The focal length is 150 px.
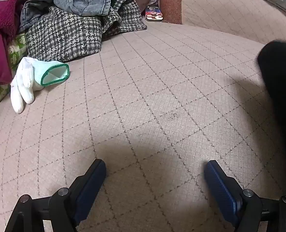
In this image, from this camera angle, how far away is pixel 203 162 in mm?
113

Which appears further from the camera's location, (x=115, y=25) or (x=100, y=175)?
(x=115, y=25)

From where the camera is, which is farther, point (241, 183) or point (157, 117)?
point (157, 117)

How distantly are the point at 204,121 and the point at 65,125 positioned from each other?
0.151m

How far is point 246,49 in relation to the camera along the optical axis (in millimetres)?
270

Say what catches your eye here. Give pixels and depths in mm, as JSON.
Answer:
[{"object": "pink quilted sofa seat", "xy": [157, 82], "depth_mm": 191}]

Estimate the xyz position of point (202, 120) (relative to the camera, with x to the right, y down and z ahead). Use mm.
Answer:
(60, 4, 143)

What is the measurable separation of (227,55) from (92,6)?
1.048 ft

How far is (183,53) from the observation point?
0.818 feet

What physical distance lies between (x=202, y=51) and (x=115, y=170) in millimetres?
258

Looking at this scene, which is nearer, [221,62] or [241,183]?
[241,183]

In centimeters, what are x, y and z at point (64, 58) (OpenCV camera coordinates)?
(-16.6, -12.2, 26.7)

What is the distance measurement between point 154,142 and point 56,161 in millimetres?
96

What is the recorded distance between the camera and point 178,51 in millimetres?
257

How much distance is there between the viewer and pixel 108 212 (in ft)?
0.295

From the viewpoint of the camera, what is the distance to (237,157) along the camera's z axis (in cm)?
11.1

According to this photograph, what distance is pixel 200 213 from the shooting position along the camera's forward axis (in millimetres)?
84

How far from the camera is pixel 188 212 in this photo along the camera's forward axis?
0.085 meters
